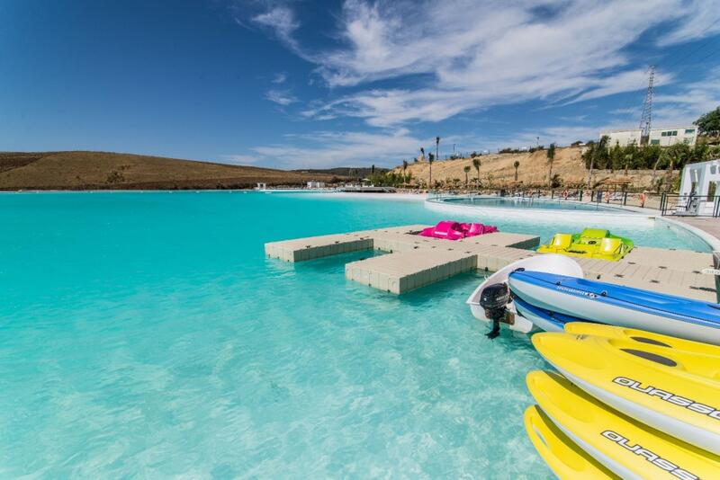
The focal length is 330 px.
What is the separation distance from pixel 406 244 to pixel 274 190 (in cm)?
7032

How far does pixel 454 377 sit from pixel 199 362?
431 cm

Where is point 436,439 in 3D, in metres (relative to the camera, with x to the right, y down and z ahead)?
(0.93, 2.43, 4.06)

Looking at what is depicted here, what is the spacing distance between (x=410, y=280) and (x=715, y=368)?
5.98m

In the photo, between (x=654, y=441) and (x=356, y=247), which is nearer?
(x=654, y=441)

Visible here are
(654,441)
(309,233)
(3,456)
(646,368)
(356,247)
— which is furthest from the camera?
(309,233)

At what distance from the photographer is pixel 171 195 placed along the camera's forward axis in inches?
2788

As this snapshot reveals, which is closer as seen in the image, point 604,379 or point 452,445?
point 604,379

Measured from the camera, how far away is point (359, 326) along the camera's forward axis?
278 inches

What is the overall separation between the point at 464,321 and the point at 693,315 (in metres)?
3.62

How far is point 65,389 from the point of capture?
5.12 meters

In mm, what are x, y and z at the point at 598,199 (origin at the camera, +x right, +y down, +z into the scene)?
(21026, -3617, 29406)

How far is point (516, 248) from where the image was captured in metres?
12.1

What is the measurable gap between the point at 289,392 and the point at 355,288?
180 inches

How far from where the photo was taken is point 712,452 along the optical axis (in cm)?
245

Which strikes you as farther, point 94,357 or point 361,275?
point 361,275

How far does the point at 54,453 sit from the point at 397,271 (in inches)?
277

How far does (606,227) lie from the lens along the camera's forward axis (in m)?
20.0

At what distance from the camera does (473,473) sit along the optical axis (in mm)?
3627

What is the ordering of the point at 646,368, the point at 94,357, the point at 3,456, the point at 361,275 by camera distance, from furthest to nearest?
the point at 361,275 → the point at 94,357 → the point at 3,456 → the point at 646,368

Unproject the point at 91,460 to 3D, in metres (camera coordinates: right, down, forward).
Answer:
(-3.12, 2.56, 3.86)

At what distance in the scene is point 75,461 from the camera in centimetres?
386

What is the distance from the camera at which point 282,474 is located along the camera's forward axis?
12.0 feet
